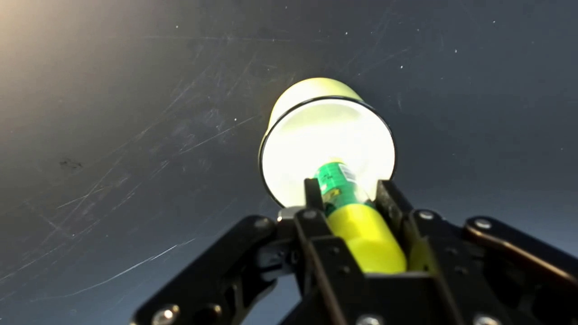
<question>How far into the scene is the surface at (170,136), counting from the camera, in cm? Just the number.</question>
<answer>31.1</answer>
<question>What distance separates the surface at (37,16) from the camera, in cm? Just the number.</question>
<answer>26.4</answer>
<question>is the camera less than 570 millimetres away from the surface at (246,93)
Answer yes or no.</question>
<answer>yes</answer>
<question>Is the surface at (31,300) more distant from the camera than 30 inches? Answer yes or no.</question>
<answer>no</answer>
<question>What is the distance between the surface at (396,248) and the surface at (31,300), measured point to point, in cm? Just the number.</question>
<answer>47.0</answer>
